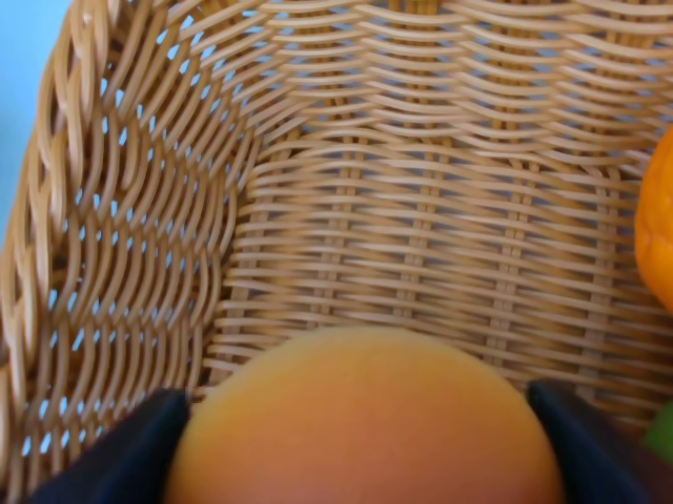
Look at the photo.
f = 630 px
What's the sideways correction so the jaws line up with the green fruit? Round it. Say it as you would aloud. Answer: Right by eight centimetres.
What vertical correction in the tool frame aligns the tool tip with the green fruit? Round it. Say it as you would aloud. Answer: Down by four centimetres.
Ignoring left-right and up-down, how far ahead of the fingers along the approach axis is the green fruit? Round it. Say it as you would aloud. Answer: Four centimetres.
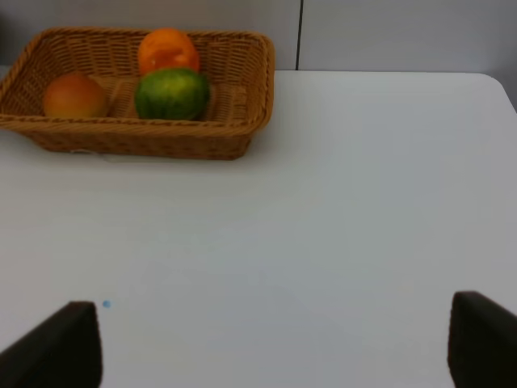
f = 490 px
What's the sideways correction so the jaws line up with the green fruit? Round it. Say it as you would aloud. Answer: Left by ten centimetres.
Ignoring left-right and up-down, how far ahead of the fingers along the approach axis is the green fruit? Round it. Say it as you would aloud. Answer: Forty-three centimetres.
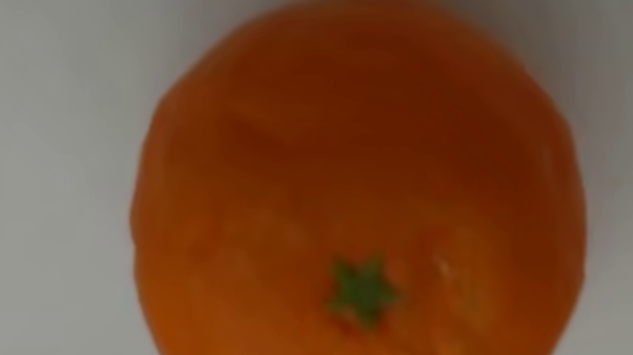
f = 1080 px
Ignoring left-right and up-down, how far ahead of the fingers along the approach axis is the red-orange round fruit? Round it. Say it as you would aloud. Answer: Four centimetres.
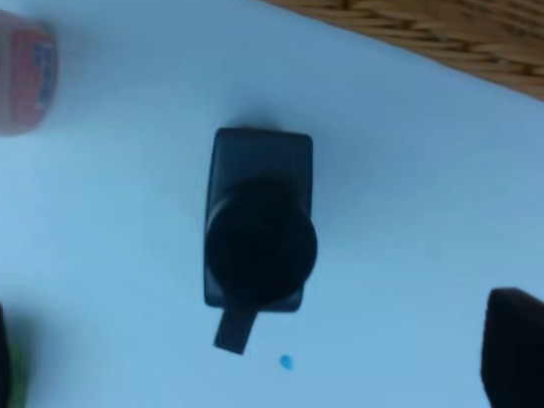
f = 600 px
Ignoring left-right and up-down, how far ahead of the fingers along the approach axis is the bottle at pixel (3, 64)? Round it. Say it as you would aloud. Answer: Fifteen centimetres.
